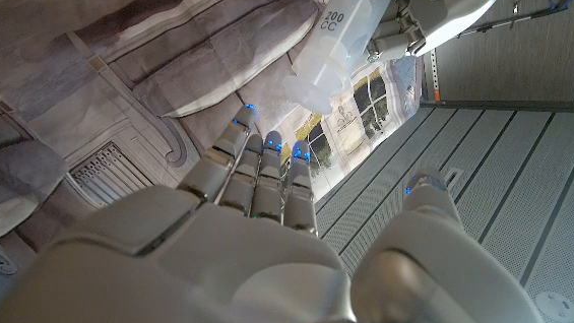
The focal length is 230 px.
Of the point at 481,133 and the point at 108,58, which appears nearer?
the point at 108,58

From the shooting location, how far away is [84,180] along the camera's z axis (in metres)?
0.506

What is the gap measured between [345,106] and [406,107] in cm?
38.8

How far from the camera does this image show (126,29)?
18.12 inches

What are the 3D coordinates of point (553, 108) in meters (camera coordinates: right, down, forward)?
(1.898, -0.350, 1.606)

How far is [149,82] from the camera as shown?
0.487 meters

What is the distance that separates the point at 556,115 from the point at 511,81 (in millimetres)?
343

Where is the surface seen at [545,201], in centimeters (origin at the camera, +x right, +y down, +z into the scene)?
(141.0, 20.3, 122.3)

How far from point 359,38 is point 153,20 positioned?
47.1cm

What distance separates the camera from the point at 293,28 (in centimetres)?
64.1

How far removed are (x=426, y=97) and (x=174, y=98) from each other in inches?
96.09

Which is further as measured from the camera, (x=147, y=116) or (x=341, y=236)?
(x=341, y=236)

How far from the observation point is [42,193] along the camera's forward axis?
46.9 centimetres

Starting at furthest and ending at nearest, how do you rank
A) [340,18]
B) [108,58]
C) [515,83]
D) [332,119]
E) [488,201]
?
1. [515,83]
2. [488,201]
3. [332,119]
4. [108,58]
5. [340,18]

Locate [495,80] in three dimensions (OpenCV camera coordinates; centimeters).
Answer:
(162.6, -58.2, 176.6)

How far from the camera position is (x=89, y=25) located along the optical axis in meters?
0.439

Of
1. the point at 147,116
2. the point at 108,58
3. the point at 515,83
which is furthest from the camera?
the point at 515,83

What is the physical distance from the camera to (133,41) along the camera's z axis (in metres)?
0.466

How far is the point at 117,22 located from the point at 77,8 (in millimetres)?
62

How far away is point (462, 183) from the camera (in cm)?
149.0

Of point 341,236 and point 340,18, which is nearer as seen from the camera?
point 340,18

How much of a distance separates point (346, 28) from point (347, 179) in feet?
6.045

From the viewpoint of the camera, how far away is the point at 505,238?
3.813 ft
